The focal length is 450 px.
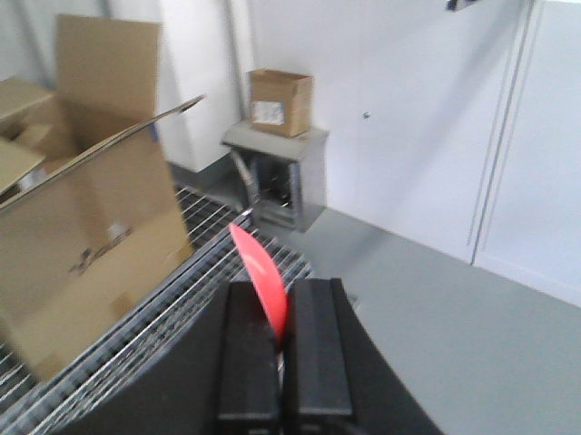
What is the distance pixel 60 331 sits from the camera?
3.372 ft

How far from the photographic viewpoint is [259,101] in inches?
63.14

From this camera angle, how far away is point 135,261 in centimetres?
115.9

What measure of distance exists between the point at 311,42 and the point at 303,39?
0.117 ft

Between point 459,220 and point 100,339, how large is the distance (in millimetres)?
1136

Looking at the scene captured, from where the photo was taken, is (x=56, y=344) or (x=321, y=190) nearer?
(x=56, y=344)

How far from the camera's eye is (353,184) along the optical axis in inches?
67.06

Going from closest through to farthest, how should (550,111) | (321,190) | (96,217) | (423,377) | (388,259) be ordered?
(96,217), (550,111), (423,377), (388,259), (321,190)

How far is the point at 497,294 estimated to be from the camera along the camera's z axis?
4.705 ft

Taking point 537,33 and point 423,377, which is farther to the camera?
point 423,377

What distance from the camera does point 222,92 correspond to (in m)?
1.880

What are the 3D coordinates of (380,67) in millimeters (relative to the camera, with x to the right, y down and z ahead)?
(308, -397, 1376)

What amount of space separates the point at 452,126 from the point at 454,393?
740 millimetres

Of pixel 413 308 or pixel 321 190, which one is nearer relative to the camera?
pixel 413 308

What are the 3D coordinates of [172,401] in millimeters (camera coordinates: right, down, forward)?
(-16, 32, 69)

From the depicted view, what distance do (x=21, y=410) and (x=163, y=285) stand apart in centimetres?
42.6

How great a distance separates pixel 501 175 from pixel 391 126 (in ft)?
1.178

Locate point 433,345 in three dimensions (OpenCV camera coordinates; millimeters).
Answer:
(442, 432, 1301)

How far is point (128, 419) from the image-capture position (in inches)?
2.52

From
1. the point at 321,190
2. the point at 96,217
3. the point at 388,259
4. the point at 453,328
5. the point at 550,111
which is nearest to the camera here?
the point at 96,217

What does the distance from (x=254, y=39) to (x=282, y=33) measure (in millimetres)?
145

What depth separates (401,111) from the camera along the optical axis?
1.410 meters

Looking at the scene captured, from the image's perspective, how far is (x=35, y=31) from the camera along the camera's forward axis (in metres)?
1.364
